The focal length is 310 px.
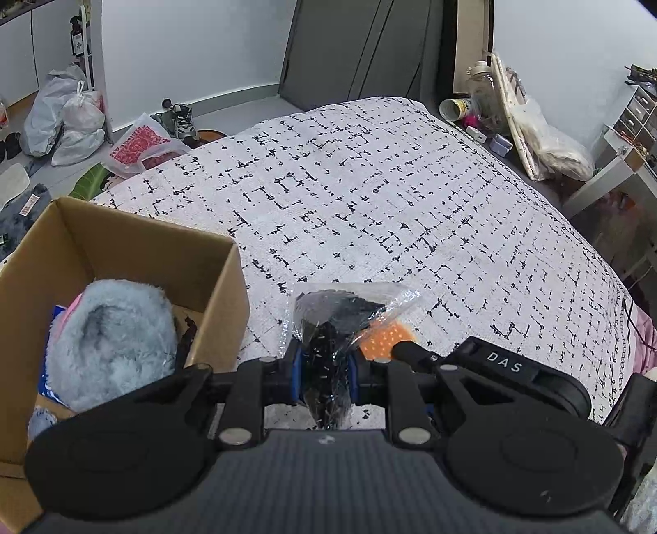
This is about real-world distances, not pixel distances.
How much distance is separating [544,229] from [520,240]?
8.4cm

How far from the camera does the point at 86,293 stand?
0.122 metres

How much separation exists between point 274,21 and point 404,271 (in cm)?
138.0

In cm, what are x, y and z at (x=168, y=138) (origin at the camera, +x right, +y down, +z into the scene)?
(-51.7, -44.8, 84.1)

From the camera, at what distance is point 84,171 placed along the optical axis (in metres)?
0.815

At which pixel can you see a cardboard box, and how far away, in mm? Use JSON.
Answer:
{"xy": [136, 251], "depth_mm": 165}

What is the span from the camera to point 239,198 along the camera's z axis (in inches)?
11.59

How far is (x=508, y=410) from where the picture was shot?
6.2 centimetres

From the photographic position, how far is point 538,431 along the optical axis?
5.1 centimetres

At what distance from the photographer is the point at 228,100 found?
1.190 metres

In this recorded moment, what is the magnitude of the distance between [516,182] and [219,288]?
537 millimetres

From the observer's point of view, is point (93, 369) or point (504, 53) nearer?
point (93, 369)

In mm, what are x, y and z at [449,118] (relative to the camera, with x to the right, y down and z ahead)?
(308, -386, 645)

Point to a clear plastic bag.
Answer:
(335, 325)

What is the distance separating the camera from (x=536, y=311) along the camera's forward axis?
0.938 ft

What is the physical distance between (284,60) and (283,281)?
1466mm

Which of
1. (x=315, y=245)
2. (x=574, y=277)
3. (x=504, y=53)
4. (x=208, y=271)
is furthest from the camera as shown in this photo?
(x=504, y=53)

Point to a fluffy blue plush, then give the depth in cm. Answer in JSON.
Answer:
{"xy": [109, 341], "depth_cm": 12.8}

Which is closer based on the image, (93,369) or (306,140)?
(93,369)

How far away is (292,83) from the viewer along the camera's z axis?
4.274 feet
